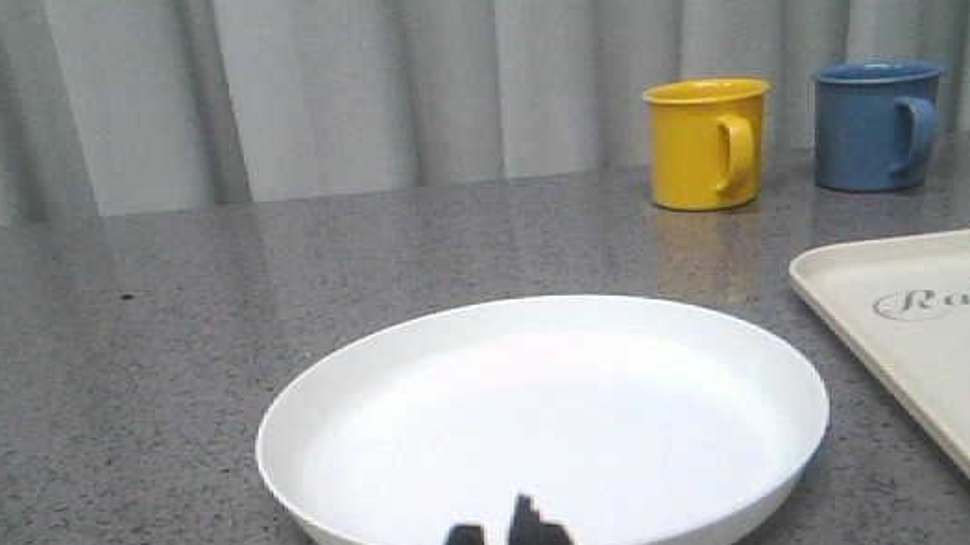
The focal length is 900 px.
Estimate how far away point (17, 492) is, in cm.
32.0
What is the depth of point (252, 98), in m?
0.674
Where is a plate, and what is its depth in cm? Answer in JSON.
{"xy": [654, 423], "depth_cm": 31.7}
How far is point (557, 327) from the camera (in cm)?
38.2
